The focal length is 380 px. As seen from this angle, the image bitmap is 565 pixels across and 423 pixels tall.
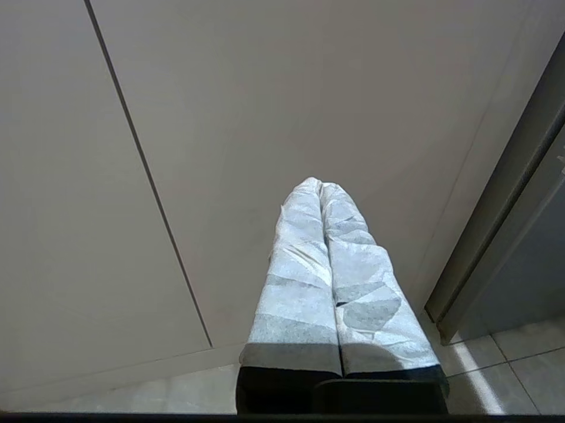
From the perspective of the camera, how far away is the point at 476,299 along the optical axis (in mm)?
754

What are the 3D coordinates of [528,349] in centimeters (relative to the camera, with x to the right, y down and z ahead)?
(59.2, 33.4, 90.9)

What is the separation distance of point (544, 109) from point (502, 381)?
0.666m

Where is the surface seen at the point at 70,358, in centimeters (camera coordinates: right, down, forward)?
(-39.1, 27.2, 70.7)

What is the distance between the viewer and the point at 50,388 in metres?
0.788

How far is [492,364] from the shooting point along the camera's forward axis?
89.1 centimetres

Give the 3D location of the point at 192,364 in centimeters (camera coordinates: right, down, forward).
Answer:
(-19.5, 33.2, 83.0)

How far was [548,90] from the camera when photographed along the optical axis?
18.88 inches

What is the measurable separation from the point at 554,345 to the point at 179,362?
34.94 inches

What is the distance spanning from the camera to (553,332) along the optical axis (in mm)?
936

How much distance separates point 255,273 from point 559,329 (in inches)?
32.76

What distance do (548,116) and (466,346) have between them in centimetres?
62.7

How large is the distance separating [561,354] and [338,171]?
0.833 metres

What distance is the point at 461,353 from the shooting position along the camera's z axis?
90.9 centimetres

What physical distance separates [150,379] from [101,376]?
0.108 meters

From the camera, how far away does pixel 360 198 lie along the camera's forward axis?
0.528m

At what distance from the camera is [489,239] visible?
2.213 feet

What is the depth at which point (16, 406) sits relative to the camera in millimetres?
829
